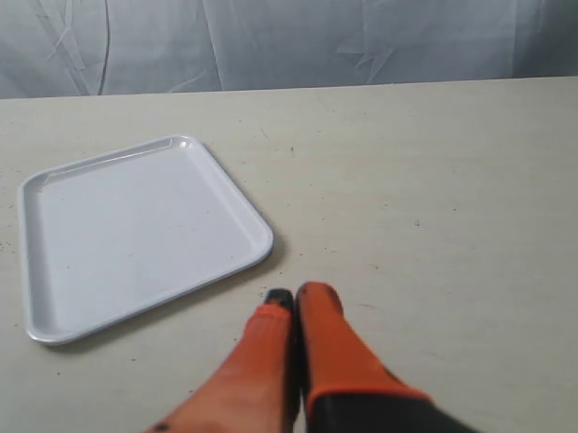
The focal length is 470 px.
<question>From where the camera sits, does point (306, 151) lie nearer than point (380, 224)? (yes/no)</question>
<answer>No.</answer>
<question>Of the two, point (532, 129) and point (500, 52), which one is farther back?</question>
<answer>point (500, 52)</answer>
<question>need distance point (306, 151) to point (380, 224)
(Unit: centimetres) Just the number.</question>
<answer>14.3</answer>
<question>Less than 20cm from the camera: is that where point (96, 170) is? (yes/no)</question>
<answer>No.</answer>
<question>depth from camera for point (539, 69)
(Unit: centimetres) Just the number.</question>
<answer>66.4</answer>
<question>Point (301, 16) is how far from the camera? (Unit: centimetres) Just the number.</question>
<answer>66.4</answer>
